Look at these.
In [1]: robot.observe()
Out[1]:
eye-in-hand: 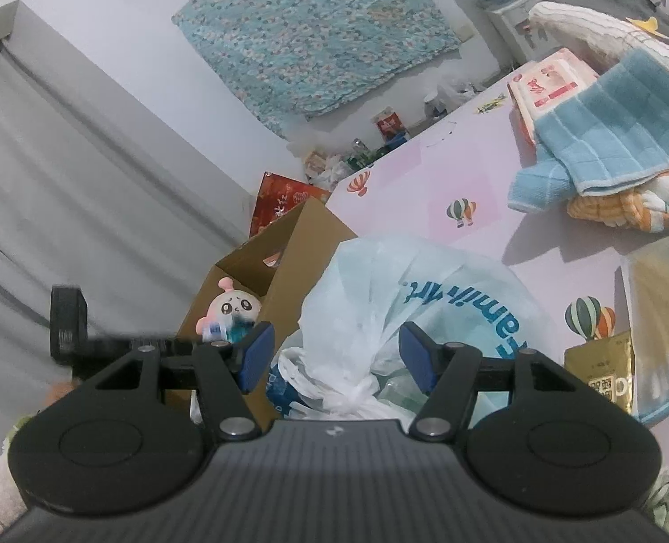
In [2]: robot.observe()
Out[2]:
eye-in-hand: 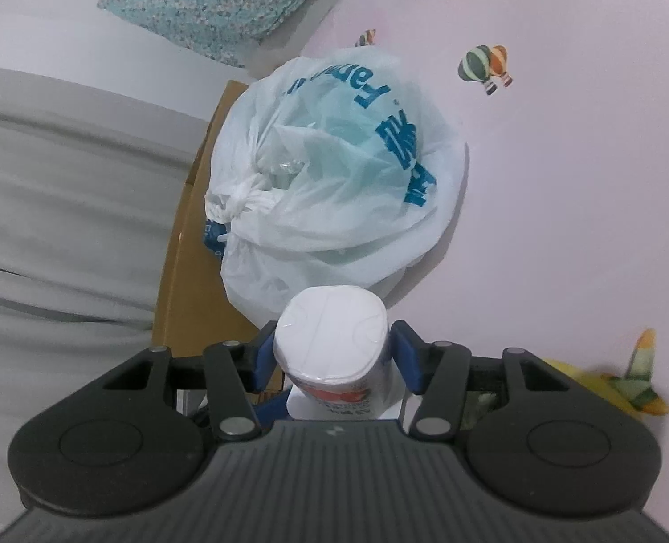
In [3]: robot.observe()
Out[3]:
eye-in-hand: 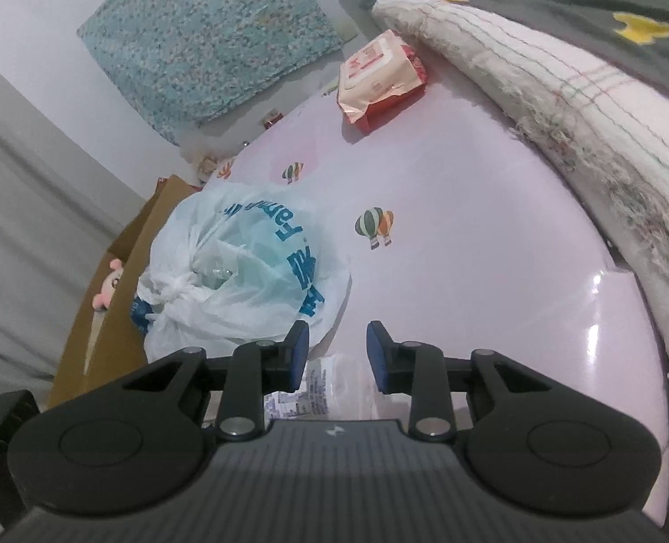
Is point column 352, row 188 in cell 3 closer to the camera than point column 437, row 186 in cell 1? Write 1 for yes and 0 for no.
1

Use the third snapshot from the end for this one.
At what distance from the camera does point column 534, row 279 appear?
265 millimetres.

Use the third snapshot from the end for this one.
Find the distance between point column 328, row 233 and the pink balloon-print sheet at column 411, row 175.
230 millimetres.

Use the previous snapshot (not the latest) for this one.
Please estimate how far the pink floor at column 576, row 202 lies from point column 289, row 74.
214 millimetres.

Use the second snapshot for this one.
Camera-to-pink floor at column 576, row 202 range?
115 millimetres.

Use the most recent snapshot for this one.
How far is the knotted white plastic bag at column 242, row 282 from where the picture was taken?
232 millimetres.

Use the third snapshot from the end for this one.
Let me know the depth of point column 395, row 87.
1568 millimetres.

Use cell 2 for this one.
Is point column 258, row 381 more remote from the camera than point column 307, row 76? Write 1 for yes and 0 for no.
0

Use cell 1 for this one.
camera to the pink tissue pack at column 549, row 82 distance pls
306 millimetres.

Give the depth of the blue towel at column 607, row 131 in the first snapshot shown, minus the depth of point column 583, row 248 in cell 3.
49 millimetres.

